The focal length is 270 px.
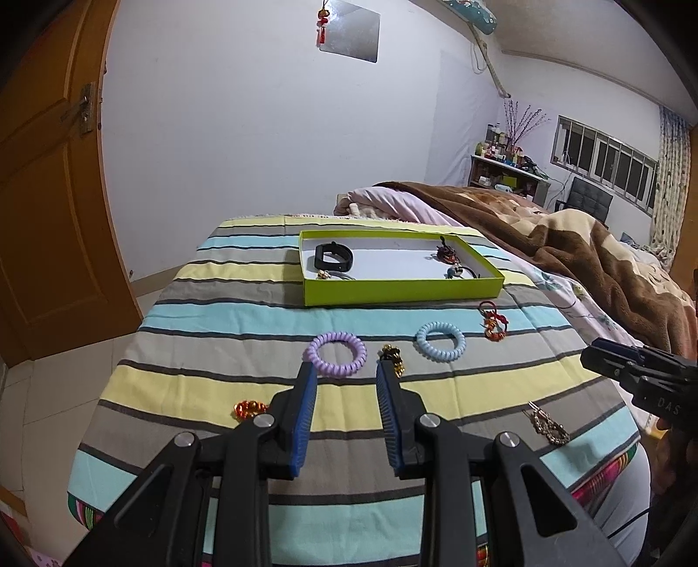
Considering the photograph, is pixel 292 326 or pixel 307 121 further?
pixel 307 121

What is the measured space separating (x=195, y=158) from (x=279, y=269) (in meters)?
1.026

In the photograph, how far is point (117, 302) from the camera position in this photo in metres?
0.759

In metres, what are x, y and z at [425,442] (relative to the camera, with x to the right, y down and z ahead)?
(0.025, 0.044, 0.071)

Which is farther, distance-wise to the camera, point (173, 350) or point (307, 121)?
point (307, 121)

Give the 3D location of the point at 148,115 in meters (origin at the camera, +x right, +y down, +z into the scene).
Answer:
(-0.838, -0.789, 0.704)

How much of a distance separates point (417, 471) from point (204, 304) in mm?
286

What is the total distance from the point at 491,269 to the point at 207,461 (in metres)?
0.408

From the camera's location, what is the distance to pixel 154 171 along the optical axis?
867 millimetres

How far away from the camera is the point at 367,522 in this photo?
0.122m

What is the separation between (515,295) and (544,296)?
8.1cm

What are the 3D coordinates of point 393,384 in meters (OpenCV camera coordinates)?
(0.019, 0.033, 0.099)

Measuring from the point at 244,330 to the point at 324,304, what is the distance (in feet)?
0.304

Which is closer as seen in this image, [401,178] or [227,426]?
[227,426]

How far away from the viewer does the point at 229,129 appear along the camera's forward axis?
0.969 metres

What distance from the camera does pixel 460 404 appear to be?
8.02 inches

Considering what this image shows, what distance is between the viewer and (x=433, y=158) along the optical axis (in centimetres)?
179.9

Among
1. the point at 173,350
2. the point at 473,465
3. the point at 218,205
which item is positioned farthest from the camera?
the point at 218,205

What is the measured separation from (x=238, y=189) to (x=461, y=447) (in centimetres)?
136.4

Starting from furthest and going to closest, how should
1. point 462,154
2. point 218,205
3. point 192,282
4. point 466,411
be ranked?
1. point 462,154
2. point 218,205
3. point 192,282
4. point 466,411

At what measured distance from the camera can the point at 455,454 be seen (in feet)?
0.198

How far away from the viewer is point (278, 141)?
114.0 centimetres

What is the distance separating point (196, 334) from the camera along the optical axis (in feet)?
0.798
